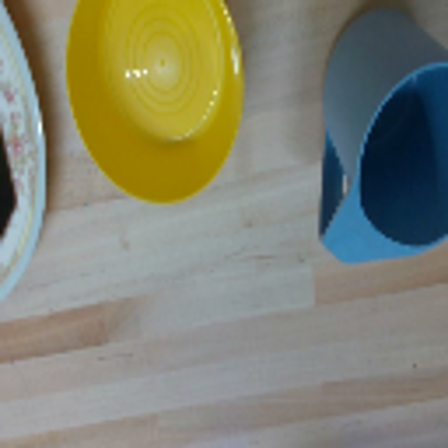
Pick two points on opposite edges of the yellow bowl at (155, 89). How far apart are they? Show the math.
True size ≈ 12.3 cm
Edge pixels: (71, 101), (239, 101)
Size in pixels = 239 − 71 = 168 px
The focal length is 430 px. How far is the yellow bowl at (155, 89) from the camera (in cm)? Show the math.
Distance from the camera = focal length × true size ÷ size in pixels = 430 × 12.3 ÷ 168 = 31.5 cm
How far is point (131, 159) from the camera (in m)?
0.336
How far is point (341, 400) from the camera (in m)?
0.439
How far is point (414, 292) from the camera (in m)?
0.397
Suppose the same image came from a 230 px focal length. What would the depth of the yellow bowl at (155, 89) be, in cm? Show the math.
Distance from the camera = focal length × true size ÷ size in pixels = 230 × 12.3 ÷ 168 = 16.8 cm
